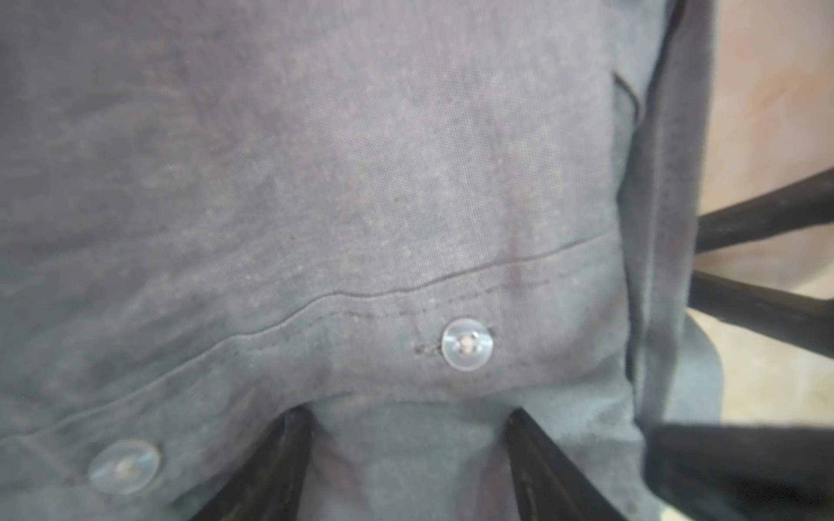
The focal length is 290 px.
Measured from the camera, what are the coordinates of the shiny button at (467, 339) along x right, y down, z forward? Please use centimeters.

[1.6, 2.0, 7.8]

